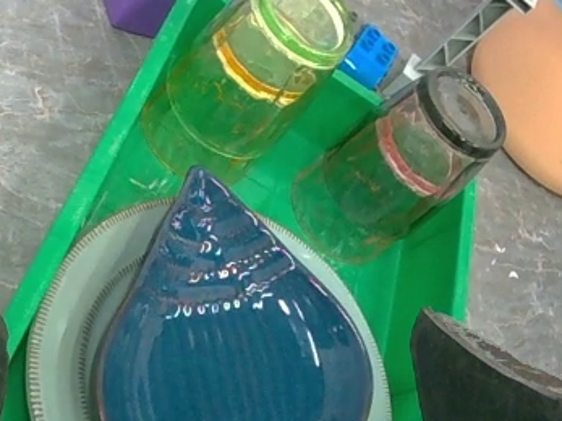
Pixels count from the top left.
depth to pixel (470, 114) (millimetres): 421
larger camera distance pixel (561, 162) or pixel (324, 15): pixel (561, 162)
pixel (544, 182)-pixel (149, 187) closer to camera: pixel (149, 187)
